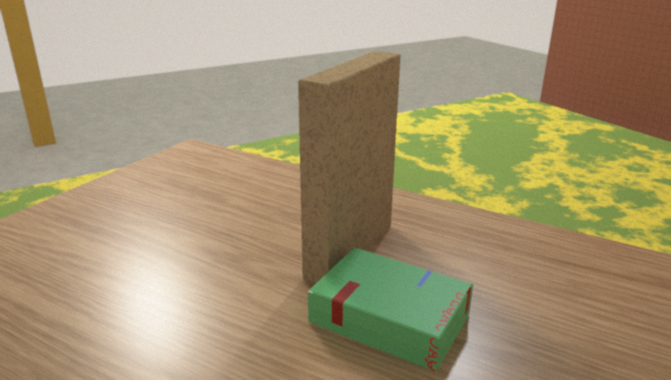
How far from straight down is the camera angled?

around 64°

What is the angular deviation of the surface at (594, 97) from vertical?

around 0°

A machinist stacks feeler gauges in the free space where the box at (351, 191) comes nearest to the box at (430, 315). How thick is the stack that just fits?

around 0.007 m

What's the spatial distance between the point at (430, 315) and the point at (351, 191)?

around 0.092 m

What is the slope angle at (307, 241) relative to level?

around 90°

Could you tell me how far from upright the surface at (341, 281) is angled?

around 90°

